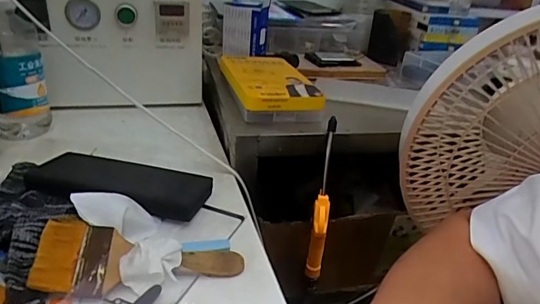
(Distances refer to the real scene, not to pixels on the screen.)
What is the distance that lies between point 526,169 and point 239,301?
0.31 meters

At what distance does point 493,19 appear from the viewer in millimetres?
924

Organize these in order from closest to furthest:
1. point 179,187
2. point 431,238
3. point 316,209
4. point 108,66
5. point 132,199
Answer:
point 431,238 < point 132,199 < point 179,187 < point 316,209 < point 108,66

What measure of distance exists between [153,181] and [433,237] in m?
0.27

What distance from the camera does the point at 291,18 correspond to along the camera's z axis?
784mm

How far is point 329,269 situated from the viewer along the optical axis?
0.64 m

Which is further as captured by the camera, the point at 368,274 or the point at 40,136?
the point at 368,274

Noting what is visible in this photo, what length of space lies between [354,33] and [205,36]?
27.6 centimetres

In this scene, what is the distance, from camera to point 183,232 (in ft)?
1.33

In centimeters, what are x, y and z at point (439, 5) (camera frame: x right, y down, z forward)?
(31.7, -27.3, 79.6)

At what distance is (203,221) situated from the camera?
0.43 metres

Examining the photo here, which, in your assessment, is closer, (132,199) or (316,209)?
(132,199)

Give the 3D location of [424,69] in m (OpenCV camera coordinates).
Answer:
(0.265, -0.142, 0.732)

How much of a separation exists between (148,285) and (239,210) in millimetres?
135

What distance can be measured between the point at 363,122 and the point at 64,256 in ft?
1.32

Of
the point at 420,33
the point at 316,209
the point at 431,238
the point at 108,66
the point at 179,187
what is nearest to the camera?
the point at 431,238

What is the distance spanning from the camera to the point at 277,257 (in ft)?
1.90

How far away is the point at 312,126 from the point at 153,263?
0.29m

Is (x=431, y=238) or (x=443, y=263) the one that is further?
(x=431, y=238)

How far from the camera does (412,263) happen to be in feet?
1.02

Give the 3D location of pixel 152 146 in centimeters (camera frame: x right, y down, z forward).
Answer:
(-15.8, -0.7, 57.5)

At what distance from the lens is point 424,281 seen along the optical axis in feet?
0.94

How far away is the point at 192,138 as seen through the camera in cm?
60.4
